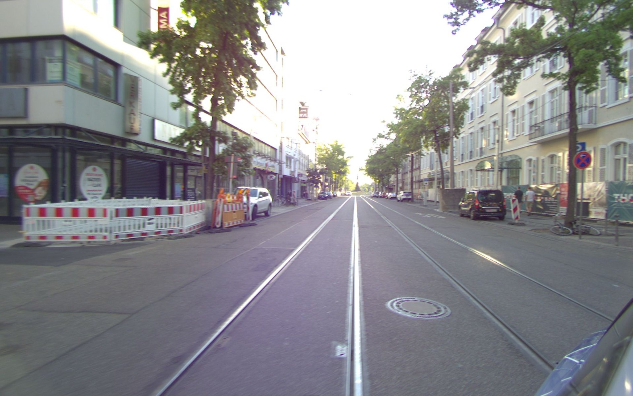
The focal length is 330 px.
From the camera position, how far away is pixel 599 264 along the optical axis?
22.2ft

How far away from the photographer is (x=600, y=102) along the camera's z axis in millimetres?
17050

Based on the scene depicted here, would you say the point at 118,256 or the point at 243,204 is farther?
the point at 243,204

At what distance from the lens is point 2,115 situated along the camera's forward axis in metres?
11.8

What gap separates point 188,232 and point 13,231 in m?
5.69

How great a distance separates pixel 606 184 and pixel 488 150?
54.1 ft

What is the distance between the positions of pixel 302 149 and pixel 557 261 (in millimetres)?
57547

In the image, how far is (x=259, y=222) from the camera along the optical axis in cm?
1562

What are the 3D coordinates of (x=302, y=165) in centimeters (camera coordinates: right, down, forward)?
(-198, -536, 6398)

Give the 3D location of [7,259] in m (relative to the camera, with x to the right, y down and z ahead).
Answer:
(-6.52, 1.34, 7.00)

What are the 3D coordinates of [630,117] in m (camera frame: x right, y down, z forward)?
(14.74, -3.42, 15.15)

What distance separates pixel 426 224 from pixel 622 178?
9.03 metres

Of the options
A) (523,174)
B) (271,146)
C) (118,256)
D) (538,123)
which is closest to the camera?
(118,256)

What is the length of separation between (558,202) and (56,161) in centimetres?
2508

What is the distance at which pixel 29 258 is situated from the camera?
7151mm

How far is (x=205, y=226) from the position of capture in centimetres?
1275

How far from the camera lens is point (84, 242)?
9.61 meters

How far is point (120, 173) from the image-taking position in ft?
49.5

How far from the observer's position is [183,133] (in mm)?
14182

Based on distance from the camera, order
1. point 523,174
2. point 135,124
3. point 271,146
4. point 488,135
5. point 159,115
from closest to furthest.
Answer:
point 135,124 < point 159,115 < point 523,174 < point 488,135 < point 271,146

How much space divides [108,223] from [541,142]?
25.7 m

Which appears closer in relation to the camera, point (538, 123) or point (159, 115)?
point (159, 115)

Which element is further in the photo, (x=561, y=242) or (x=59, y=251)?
(x=561, y=242)
